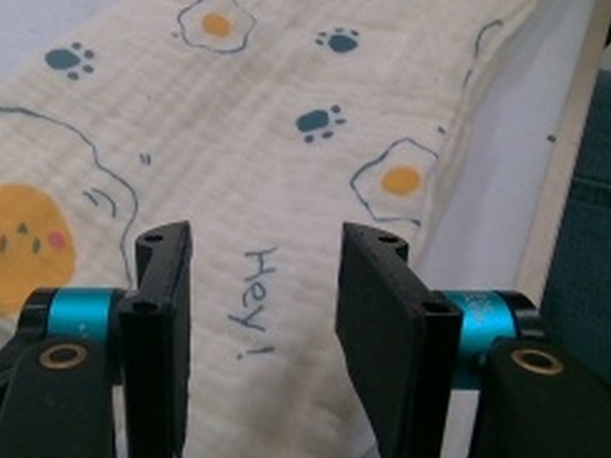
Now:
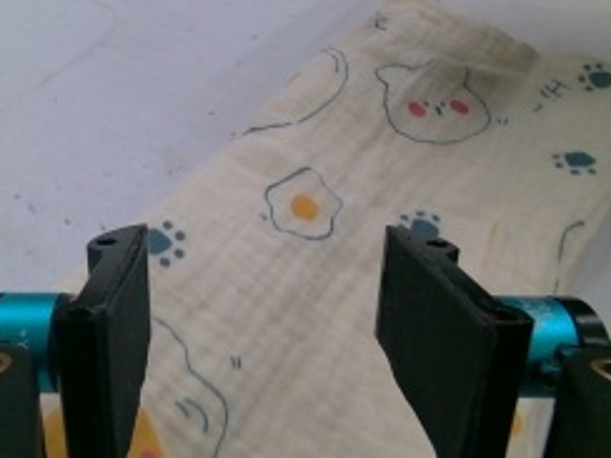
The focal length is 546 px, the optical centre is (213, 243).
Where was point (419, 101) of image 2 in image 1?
out of view
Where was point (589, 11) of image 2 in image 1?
out of view
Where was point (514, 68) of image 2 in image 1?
out of view
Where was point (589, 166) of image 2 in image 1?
out of view
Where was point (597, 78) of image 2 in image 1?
out of view
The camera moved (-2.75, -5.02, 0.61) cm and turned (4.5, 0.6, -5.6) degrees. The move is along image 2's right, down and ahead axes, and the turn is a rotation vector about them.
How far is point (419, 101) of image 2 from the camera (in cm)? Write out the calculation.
In image 1: out of view, so can't triangulate
Estimated depth ≈ 25.9 cm
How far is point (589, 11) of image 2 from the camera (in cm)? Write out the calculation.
In image 1: out of view, so can't triangulate
Estimated depth ≈ 31.8 cm
